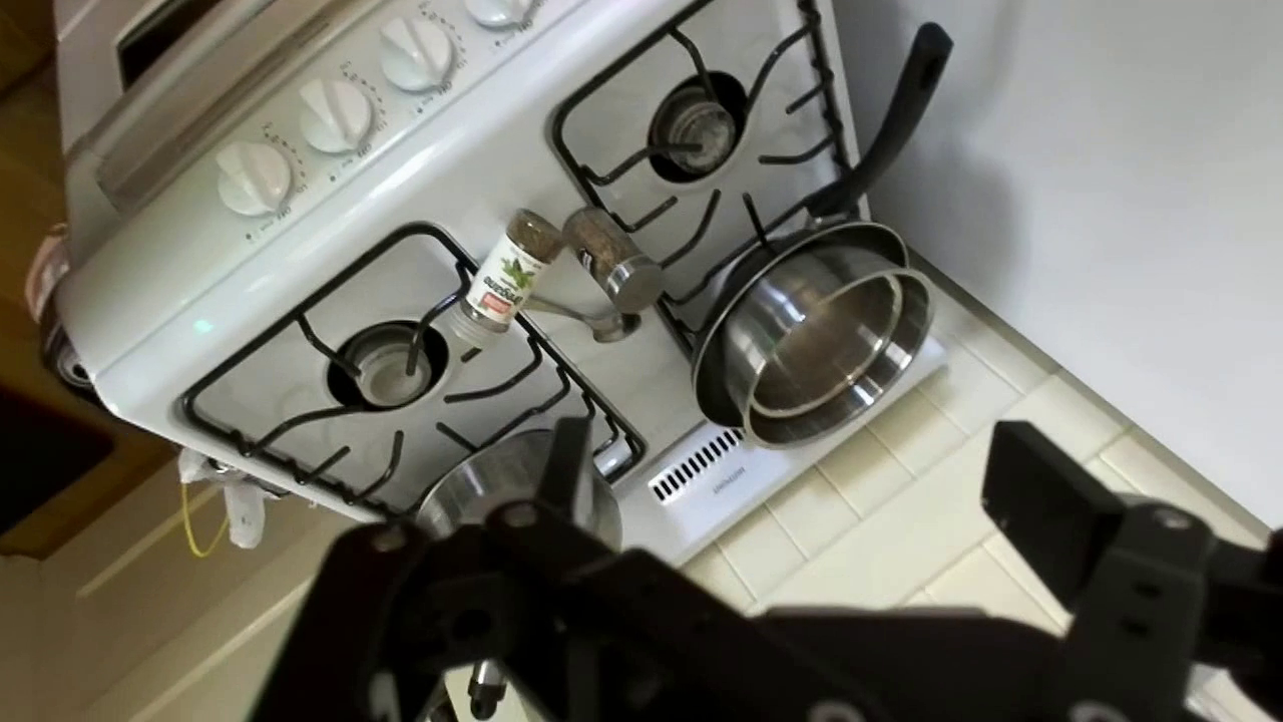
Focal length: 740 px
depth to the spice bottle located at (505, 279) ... 58 cm.
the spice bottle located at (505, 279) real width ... 4 cm.
